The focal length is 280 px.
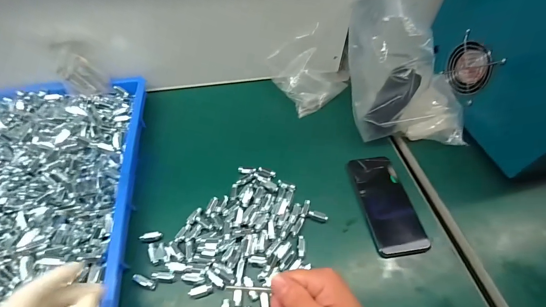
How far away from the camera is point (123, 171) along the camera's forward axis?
15.50 inches

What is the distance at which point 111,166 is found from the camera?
39.9cm

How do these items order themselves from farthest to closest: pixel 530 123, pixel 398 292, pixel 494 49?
pixel 494 49 > pixel 530 123 > pixel 398 292

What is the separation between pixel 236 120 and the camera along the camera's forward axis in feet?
1.81

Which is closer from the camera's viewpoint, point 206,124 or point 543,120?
point 543,120

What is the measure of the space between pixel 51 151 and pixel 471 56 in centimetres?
66.1

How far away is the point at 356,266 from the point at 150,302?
260 mm

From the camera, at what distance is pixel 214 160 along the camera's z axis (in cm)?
53.2

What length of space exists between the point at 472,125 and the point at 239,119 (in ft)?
1.35

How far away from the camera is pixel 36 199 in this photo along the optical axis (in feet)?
1.16

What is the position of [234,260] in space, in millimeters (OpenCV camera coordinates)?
(-49, 136, 355)

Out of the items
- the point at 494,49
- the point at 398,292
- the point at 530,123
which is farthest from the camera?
the point at 494,49

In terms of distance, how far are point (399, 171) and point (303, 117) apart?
20.1 cm

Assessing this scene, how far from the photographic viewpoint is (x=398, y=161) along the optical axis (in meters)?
0.46

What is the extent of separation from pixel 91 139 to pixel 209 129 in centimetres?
19.2

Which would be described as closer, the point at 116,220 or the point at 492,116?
the point at 116,220

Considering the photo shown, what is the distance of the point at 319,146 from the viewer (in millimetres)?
532

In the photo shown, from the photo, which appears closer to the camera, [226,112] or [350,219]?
[350,219]

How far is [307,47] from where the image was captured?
53.9 cm

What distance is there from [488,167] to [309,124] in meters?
0.31

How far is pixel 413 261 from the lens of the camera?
0.37 metres

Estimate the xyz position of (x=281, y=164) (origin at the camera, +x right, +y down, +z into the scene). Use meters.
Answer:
(0.017, 0.021, 0.544)

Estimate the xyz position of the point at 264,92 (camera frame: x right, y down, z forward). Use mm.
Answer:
(-17, -122, 555)
